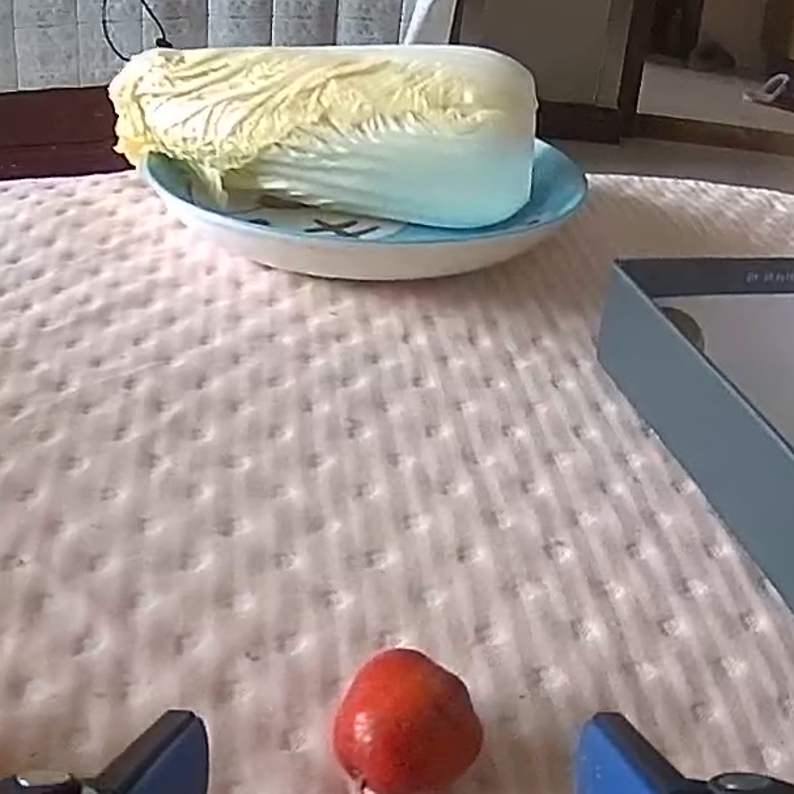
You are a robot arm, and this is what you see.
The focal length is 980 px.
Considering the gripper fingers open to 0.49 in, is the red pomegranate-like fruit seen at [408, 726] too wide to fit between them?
yes

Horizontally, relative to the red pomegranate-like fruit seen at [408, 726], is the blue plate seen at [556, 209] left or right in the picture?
right

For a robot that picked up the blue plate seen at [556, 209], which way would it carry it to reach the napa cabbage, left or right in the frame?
left

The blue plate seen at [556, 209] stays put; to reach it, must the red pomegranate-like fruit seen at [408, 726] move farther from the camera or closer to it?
farther

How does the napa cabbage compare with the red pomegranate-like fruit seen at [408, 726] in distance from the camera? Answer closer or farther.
farther

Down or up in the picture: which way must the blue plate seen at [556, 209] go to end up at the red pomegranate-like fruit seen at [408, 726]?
down

